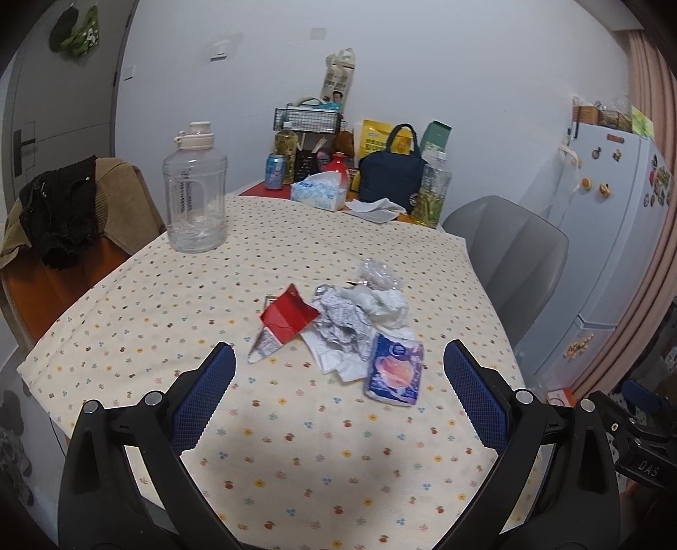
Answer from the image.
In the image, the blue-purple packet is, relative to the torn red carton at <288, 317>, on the right.
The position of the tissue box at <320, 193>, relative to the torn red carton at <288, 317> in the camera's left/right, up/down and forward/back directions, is 0.3 inches right, 10.3 inches up and 15.2 inches forward.
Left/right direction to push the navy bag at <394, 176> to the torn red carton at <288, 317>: left.
